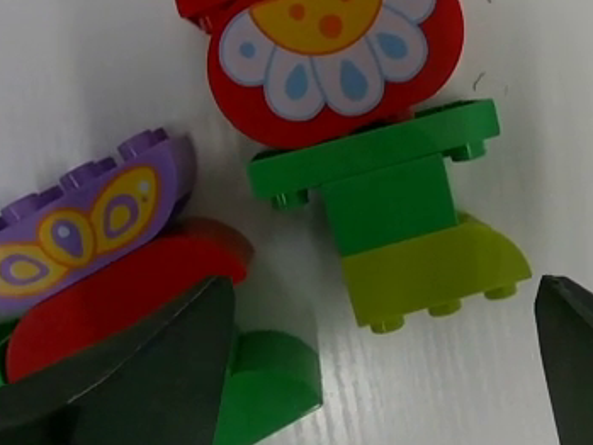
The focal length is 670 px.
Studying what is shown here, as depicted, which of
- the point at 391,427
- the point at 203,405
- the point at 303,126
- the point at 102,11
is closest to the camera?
the point at 203,405

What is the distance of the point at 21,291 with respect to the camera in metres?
0.169

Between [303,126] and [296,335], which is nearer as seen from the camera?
[303,126]

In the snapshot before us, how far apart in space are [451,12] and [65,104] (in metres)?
0.107

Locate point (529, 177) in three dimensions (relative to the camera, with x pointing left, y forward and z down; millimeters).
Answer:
(-70, 195, -14)

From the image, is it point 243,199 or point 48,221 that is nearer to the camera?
point 48,221

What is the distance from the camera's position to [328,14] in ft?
0.517

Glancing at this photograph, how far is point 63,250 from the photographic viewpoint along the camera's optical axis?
6.58 inches

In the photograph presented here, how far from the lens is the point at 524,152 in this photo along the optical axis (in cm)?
19.4

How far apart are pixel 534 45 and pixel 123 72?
0.386 ft

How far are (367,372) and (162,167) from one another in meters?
0.089

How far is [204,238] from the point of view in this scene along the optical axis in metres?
0.170

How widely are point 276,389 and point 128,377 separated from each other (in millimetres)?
79

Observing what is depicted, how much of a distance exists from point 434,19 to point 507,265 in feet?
0.213

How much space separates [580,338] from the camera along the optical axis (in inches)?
4.53

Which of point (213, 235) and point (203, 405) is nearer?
point (203, 405)

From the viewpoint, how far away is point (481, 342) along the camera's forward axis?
204mm

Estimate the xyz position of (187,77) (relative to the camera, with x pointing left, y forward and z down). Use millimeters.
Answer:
(30, 191, -40)

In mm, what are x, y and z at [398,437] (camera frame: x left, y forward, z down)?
(-32, 209, 67)

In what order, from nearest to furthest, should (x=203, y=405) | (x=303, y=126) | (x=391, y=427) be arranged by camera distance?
(x=203, y=405), (x=303, y=126), (x=391, y=427)

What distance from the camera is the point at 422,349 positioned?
0.204 m

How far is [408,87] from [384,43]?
0.039 ft

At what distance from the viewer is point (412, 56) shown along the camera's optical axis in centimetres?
15.9
